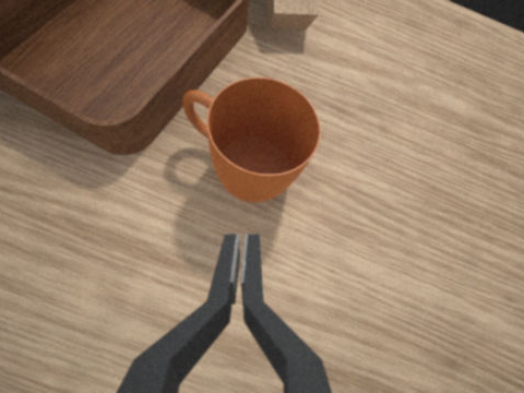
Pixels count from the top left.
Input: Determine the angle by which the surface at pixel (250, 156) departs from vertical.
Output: Approx. 90 degrees
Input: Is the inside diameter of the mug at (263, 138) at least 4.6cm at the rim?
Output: Yes
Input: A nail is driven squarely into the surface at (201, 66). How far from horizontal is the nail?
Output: Approx. 0 degrees
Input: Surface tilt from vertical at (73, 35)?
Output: Approx. 90 degrees
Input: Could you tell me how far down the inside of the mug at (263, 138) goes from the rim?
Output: Approx. 8.1cm
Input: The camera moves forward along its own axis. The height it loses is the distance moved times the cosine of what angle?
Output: Approx. 21 degrees
